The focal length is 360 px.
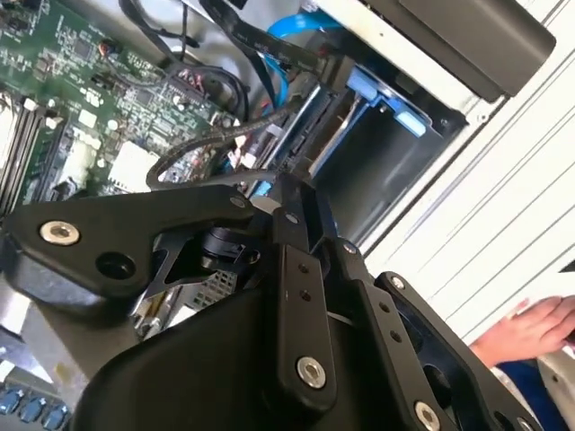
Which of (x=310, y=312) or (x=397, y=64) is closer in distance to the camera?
(x=310, y=312)

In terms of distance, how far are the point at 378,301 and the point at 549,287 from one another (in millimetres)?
570

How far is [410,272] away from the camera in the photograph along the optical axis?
40.9 centimetres

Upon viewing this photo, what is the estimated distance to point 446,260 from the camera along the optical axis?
0.40 m

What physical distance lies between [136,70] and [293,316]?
294mm

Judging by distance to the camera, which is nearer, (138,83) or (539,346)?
(138,83)

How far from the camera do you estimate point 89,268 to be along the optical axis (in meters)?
0.07

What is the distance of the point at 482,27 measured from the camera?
0.15 m

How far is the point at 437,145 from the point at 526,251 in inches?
11.41

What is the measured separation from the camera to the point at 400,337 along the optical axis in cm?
8.5

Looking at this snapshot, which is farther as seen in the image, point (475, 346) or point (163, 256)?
point (475, 346)

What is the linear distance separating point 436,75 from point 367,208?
3.50 inches

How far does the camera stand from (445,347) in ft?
0.32

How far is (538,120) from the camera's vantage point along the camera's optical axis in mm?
326

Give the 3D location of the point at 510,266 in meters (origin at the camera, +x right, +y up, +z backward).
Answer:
(0.255, -0.059, -0.400)

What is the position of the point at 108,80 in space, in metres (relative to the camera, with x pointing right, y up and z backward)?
(-0.153, 0.115, -0.303)

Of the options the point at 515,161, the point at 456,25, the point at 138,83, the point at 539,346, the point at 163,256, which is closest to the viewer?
the point at 163,256

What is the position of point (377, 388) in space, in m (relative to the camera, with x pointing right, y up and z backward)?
(0.019, -0.036, -0.073)

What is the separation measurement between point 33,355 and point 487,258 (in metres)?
0.43

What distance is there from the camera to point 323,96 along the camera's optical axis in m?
0.18

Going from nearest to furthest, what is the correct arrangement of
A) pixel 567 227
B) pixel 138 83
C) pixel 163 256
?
pixel 163 256, pixel 138 83, pixel 567 227

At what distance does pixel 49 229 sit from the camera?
69mm

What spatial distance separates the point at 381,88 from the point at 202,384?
6.21 inches
